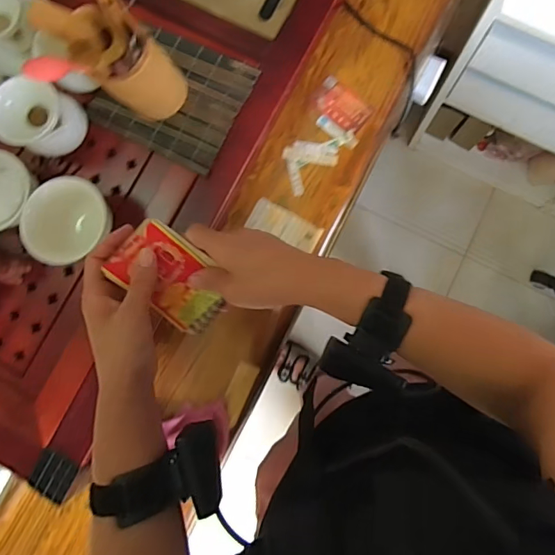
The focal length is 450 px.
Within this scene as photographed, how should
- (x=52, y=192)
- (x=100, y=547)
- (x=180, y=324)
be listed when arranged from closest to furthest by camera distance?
(x=100, y=547) < (x=180, y=324) < (x=52, y=192)

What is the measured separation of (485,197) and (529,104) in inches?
20.61

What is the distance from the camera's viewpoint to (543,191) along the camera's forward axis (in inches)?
47.26

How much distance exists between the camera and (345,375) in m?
0.386

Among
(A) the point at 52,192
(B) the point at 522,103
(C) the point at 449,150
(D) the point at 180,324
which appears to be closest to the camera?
(D) the point at 180,324

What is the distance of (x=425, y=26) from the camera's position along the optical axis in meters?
0.595

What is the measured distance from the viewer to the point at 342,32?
61.2 centimetres

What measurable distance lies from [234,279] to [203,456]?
157 mm

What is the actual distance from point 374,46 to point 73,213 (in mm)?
465

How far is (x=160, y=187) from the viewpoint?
0.583m

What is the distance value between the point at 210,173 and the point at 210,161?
0.59 inches

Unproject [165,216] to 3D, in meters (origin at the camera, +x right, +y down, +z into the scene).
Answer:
(-0.140, -0.083, 0.587)

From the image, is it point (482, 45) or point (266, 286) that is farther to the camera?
point (482, 45)

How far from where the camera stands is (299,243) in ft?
2.072

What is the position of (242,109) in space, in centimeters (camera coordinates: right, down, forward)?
(-4.3, -22.0, 56.2)

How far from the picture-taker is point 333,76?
2.025 ft

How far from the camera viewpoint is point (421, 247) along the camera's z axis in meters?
1.363

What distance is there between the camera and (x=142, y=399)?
1.391 ft

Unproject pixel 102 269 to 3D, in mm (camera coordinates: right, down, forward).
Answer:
(-151, -11, 417)

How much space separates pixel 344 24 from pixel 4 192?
49.6 centimetres

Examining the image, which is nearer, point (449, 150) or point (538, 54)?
point (538, 54)

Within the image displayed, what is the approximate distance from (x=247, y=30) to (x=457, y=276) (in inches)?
40.47

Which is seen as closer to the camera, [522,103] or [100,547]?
[100,547]
